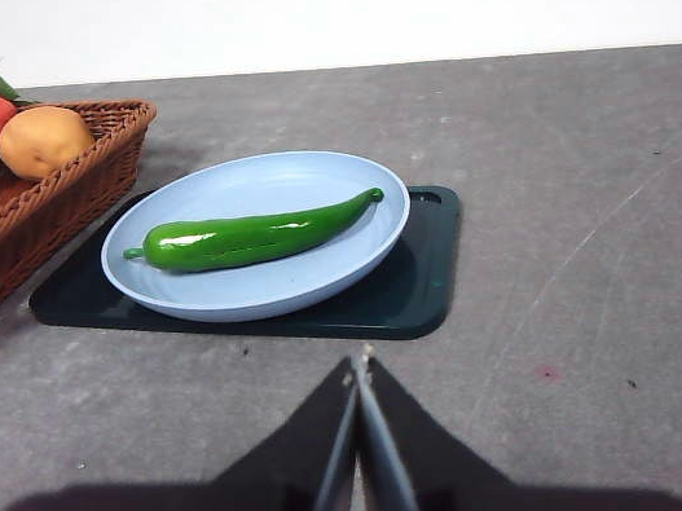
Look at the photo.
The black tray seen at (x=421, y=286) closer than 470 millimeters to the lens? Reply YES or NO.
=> YES.
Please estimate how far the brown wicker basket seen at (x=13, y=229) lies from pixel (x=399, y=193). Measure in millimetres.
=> 244
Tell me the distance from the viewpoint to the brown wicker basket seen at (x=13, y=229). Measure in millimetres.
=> 374
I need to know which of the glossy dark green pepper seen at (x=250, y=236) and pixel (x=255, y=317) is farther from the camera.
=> glossy dark green pepper seen at (x=250, y=236)
